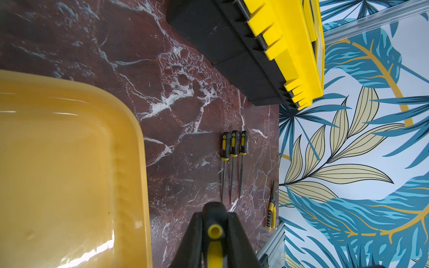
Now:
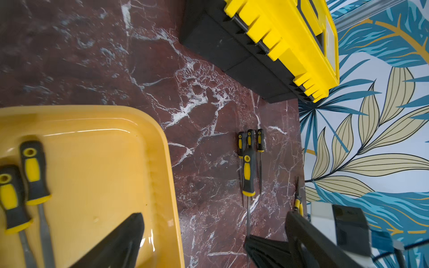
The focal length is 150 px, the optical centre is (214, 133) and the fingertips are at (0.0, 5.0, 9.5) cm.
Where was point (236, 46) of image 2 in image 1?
[231, 37]
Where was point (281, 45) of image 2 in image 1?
[280, 44]
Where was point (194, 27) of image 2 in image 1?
[187, 5]
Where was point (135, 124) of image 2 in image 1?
[101, 111]
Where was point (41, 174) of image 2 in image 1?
out of view
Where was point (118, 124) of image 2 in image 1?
[77, 107]
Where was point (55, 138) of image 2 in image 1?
out of view
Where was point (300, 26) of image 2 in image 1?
[302, 27]
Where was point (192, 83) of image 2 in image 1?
[178, 71]
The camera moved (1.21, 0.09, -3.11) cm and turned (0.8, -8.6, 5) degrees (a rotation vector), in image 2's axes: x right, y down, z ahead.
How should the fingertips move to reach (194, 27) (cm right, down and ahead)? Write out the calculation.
In image 1: (187, 5)
Lens distortion: small
Without the rotation = (187, 5) rotated by (-0.8, 8.6, -5) degrees = (199, 13)
Disparity in y = 13 - 27 = -14 px
Pixels from centre = 13 - 133 = -120 px
Depth = (focal length * move down - pixels from centre * move ahead) / disparity = (150 * 0.09 - (-120) * (-3.11)) / (-14) = (13.5 - 373.2) / (-14) = -359.7 / (-14) = 25.7 cm
Right of the camera ~ -3.3 cm
Down from the camera ~ -17.0 cm
Offset = (right, down, depth) - fingertips = (-3.3, -17.0, 25.7) - (0.0, 5.0, 9.5) = (-3.3, -22.0, 16.2) cm
Is that point where the fingertips would close? no
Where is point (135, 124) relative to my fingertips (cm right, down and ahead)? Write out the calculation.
In image 1: (101, 111)
Lens distortion: small
Without the rotation = (101, 111) rotated by (-0.8, 8.6, -5) degrees = (132, 123)
Disparity in x = 132 - 135 = -3 px, too small to triangulate
Depth by eye ~ 20.6 cm
Right of the camera = (x - centre x) * depth / focal length = (135 - 214) * 20.6 / 150 = -10.8 cm
Down from the camera = (y - centre y) * depth / focal length = (124 - 133) * 20.6 / 150 = -1.2 cm
Offset = (right, down, depth) - fingertips = (-10.8, -1.2, 20.6) - (0.0, 5.0, 9.5) = (-10.8, -6.2, 11.1) cm
Is that point where the fingertips would close? no
